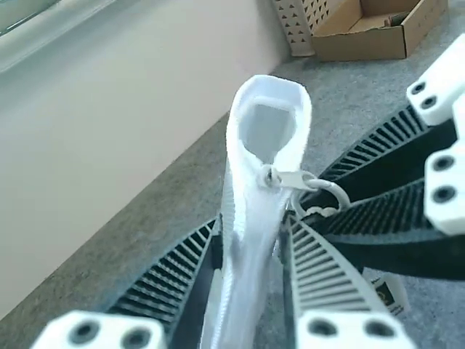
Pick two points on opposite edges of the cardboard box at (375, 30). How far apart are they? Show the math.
Real size ~ 18.8 cm
Endpoints: (315, 30), (429, 30)
Size in pixels = 429 - 315 = 114 px
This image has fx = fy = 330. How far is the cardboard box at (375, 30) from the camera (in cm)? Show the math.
Distance = focal length * real size / size in pixels = 330 * 18.8 / 114 = 54.4 cm
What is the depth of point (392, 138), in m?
0.13
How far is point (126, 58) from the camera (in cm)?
51.6
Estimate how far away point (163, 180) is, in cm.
53.3
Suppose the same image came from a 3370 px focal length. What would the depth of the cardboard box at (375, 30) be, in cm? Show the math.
Distance = focal length * real size / size in pixels = 3370 * 18.8 / 114 = 555.8 cm
